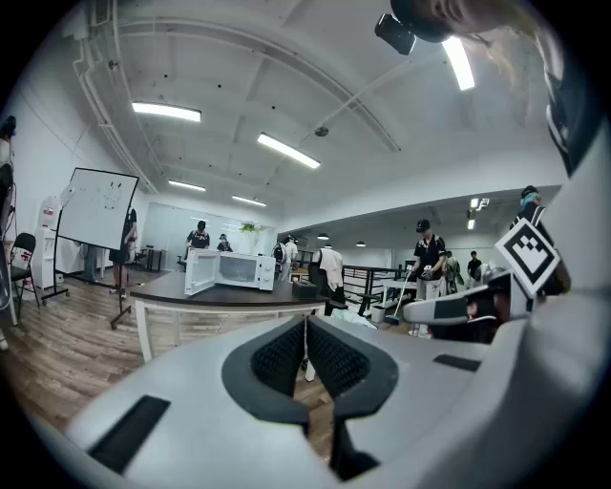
<question>Can you see the microwave? Reply YES or NO.</question>
<answer>YES</answer>
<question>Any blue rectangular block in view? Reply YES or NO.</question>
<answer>NO</answer>
<question>I'd like to know the distance between pixel 326,195 and pixel 373,194. Give it in meters. Tell me briefly.</question>
<answer>The distance separating pixel 326,195 and pixel 373,194 is roughly 1.61 m.</answer>
